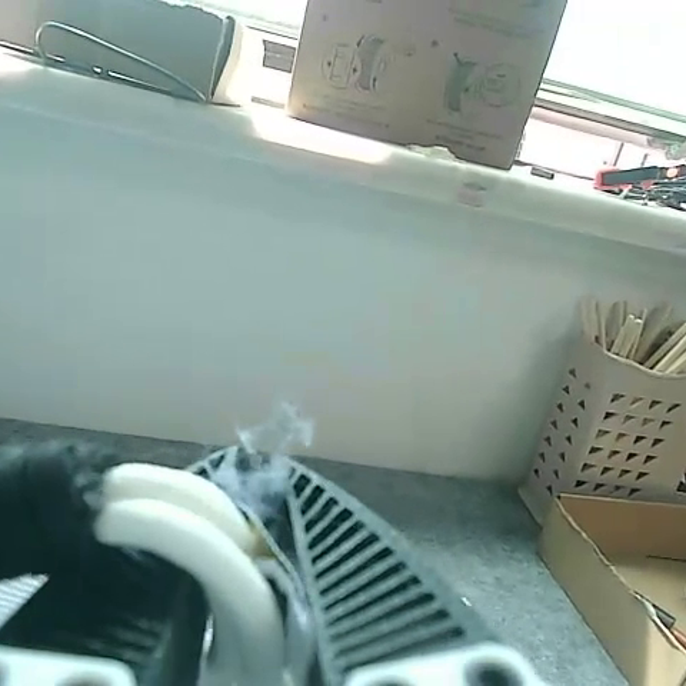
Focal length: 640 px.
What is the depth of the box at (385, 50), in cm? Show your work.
Physical size ≈ 16.9 cm
Edge pixels: (301, 31), (538, 85)
Apparent size = √((538 − 301)² + (85 − 31)²) = 243 px
Depth = focal length × physical size ÷ apparent size = 640 × 16.9 ÷ 243 = 44.5 cm
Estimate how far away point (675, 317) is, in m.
0.528
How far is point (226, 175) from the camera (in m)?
0.456
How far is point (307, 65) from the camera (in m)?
0.442
